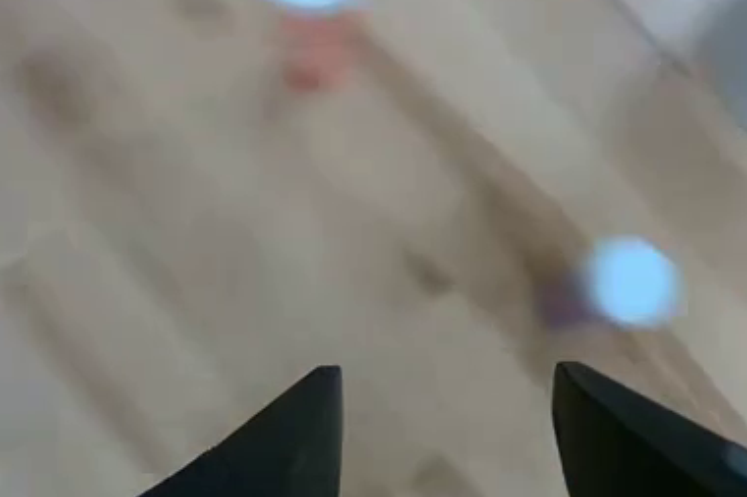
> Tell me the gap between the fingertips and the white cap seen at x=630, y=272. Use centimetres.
about 10.5 cm
